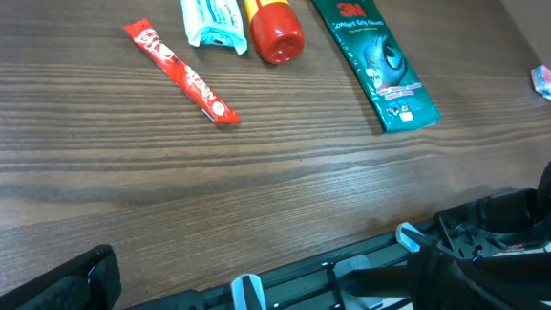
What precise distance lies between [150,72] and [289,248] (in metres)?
0.237

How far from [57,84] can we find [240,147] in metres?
0.185

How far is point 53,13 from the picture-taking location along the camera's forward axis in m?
0.308

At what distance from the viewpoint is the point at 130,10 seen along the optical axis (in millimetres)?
348

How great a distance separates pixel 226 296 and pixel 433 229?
0.894ft

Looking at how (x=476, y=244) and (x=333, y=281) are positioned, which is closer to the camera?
(x=333, y=281)

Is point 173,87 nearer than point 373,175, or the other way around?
point 173,87

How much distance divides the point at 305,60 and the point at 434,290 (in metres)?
0.385

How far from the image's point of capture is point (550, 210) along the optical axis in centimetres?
32.9

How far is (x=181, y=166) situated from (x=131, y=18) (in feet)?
0.604

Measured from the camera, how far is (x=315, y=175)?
1.201 feet

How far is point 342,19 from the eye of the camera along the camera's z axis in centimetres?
47.7

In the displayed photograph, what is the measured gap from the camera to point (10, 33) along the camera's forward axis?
0.283 m

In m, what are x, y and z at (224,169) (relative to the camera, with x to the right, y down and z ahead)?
(-0.053, 0.015, 0.322)

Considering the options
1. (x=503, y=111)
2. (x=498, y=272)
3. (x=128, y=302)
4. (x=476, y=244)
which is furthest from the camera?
(x=503, y=111)

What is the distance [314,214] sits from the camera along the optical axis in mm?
346

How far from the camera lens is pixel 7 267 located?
0.731 feet

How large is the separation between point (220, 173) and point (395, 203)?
0.231 m

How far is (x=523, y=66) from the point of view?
0.722 meters

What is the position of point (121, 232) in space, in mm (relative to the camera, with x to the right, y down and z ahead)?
(-132, 66, 262)

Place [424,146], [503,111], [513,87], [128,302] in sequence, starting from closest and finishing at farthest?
1. [128,302]
2. [424,146]
3. [503,111]
4. [513,87]

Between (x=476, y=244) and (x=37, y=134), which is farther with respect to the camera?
(x=476, y=244)

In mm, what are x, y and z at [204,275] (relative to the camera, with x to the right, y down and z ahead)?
(-63, 107, 277)
